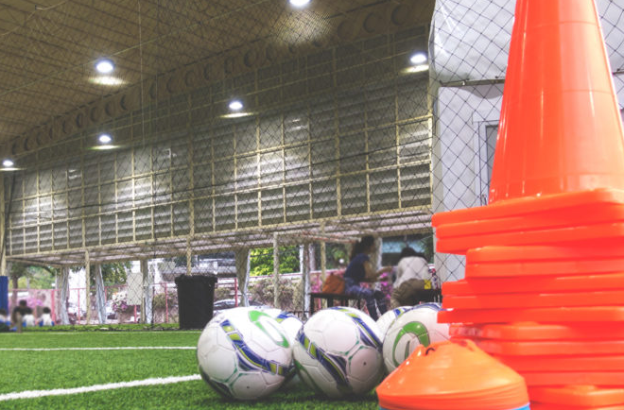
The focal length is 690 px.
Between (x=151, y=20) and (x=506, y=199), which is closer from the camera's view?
(x=506, y=199)

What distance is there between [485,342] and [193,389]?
1.76 meters

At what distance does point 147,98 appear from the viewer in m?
23.8

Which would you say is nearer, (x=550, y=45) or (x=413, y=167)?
(x=550, y=45)

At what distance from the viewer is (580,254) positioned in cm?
208

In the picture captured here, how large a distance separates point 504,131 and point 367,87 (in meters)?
16.5

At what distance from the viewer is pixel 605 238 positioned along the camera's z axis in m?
2.04

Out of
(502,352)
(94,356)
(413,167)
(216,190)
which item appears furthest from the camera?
(216,190)

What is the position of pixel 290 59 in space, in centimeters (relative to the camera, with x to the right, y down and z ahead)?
(-63, -427, 2027)

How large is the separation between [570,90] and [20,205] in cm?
2899

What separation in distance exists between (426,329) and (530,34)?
1.24 metres

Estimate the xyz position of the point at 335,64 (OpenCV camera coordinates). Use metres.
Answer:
(0.64, -3.93, 19.36)

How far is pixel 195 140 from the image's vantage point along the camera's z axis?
22398 mm

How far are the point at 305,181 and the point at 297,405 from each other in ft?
56.2

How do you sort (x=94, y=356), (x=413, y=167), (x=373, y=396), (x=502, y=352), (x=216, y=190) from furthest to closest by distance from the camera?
(x=216, y=190), (x=413, y=167), (x=94, y=356), (x=373, y=396), (x=502, y=352)

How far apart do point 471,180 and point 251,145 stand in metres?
15.0

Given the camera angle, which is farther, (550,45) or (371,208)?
(371,208)

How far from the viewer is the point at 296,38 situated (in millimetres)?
19607

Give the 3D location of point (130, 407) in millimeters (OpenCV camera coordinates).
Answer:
(-748, 835, 2855)

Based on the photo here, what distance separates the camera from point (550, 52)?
7.94 ft

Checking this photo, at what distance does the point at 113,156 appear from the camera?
24833 mm

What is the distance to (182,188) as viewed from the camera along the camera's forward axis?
2279 cm

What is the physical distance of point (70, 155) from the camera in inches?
1029
